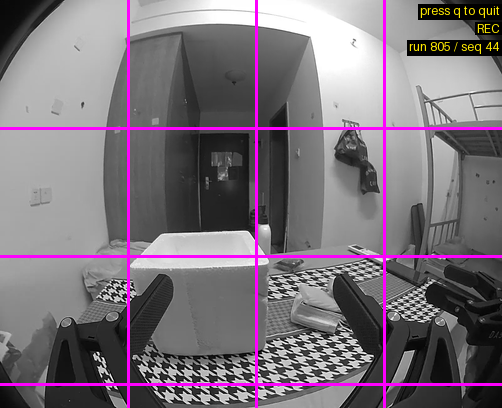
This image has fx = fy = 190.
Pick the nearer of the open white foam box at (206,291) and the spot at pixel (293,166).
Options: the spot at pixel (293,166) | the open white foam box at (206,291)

the open white foam box at (206,291)

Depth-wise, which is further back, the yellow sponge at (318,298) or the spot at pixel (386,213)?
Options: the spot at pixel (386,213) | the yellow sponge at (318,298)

the spot at pixel (386,213)

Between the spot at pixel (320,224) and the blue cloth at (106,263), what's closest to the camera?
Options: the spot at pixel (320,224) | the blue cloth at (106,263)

the blue cloth at (106,263)

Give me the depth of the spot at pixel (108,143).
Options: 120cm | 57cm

120cm

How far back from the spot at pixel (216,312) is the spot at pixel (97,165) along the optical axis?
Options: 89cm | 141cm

89cm

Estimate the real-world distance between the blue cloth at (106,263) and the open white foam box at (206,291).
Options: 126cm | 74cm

126cm

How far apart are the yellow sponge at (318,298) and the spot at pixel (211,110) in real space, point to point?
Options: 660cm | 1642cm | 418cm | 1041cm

418cm

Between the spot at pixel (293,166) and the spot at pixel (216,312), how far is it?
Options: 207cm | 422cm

207cm

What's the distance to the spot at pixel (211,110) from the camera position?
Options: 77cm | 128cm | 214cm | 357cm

357cm

